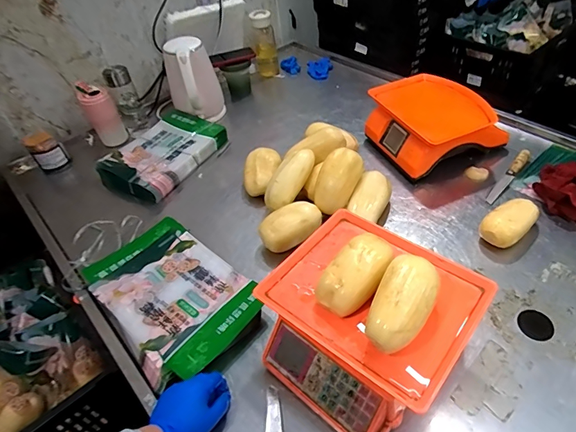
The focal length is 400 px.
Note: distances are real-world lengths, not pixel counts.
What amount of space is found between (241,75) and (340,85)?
34.4 cm

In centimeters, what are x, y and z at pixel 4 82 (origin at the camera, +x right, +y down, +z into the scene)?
(-74.9, -35.6, 112.3)

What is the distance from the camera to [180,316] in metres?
0.729

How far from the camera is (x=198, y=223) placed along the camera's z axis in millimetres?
975

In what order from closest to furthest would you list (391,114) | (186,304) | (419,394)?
(419,394) → (186,304) → (391,114)

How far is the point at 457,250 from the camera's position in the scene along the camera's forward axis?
80.1 centimetres

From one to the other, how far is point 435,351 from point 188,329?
0.413 m

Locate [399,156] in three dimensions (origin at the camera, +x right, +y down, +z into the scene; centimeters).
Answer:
(27.6, -14.7, 96.3)

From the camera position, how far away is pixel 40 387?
80.1cm

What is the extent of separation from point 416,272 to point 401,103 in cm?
62.5

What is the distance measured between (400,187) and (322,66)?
0.719m

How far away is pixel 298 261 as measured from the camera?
0.672 meters

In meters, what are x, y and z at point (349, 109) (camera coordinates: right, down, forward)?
(0.201, -0.343, 1.267)

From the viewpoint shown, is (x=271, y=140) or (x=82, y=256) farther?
(x=271, y=140)

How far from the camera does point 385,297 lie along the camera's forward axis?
20.31 inches

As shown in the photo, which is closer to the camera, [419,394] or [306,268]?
[419,394]

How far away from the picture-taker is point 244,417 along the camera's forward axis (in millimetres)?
620

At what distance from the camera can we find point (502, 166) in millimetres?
965

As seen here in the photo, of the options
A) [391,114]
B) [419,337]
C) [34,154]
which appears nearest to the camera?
[419,337]

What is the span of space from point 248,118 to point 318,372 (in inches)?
36.37

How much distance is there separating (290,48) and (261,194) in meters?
0.962

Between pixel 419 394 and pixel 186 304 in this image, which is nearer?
pixel 419 394

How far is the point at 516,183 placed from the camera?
2.998 feet
